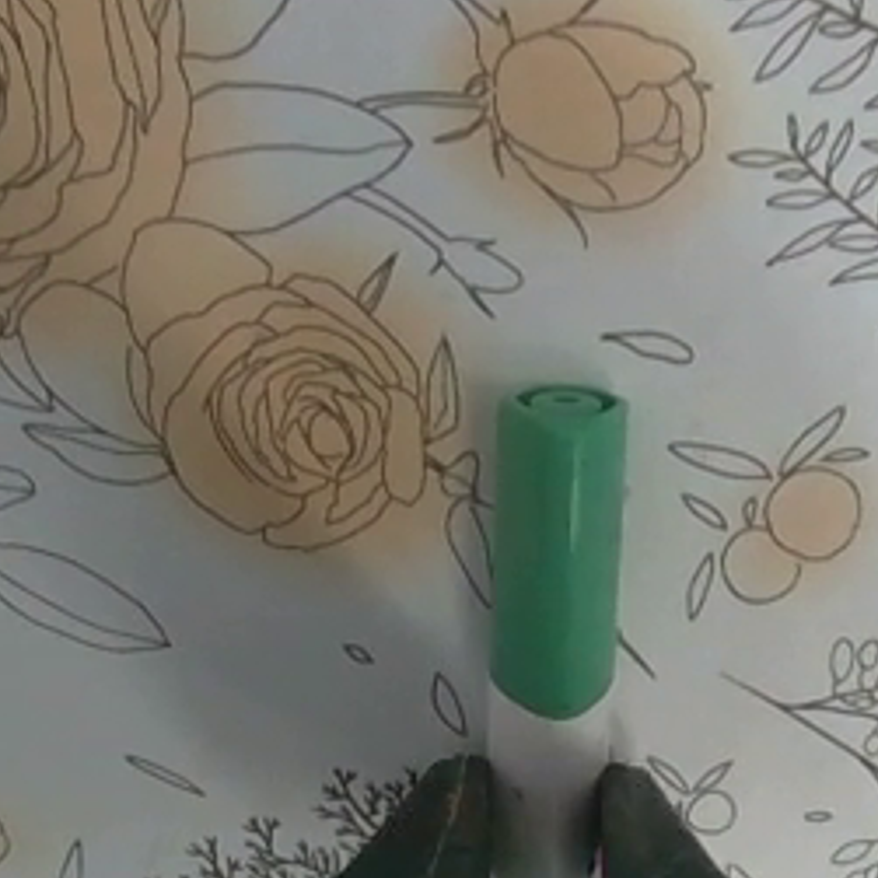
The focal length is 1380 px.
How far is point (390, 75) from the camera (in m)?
0.118
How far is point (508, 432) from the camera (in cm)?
12.9
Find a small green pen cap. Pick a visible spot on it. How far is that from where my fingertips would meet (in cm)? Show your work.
Where the fingertips would meet: pixel (541, 797), depth ≈ 14.9 cm
Small green pen cap: pixel (561, 435), depth ≈ 12.6 cm
Ahead = object depth − fingertip depth = 12.6 − 14.9 = -2.3 cm
Right of the fingertips ≈ 0.2 cm
Down from the fingertips ≈ -3.6 cm
Distance = √(ahead² + right² + down²) = √((-2.3)² + 0.2² + (-3.6)²) = 4.3 cm
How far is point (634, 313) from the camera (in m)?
0.129
